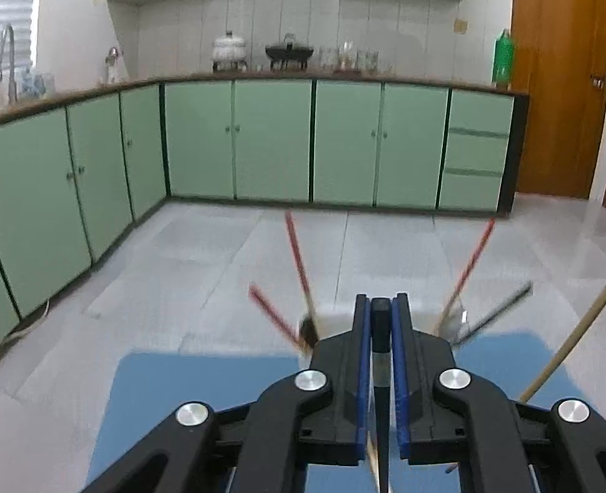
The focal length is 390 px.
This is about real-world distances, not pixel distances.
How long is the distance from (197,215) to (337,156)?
0.866 meters

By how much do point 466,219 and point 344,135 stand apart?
33.91 inches

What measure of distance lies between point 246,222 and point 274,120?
0.571m

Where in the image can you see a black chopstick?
(381,413)

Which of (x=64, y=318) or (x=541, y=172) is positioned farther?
(x=541, y=172)

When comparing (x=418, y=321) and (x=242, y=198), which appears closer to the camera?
(x=418, y=321)

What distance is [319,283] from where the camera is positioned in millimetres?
1550

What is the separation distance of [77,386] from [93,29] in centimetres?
206.4

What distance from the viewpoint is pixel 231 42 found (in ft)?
6.687

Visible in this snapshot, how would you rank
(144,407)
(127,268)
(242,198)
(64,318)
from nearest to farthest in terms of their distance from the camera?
(144,407)
(64,318)
(127,268)
(242,198)

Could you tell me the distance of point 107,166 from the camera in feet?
5.357

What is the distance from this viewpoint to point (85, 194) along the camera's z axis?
4.856 feet

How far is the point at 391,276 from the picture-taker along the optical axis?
5.188ft

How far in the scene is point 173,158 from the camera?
2.215 metres

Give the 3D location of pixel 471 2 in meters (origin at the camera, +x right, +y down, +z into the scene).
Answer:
(1.022, -1.566, 1.920)

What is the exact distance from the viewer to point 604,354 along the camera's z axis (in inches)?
39.78

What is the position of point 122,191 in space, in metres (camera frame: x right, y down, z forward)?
(-0.930, -0.249, 1.796)

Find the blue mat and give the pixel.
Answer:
[152,393]

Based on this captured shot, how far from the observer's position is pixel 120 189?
1766mm
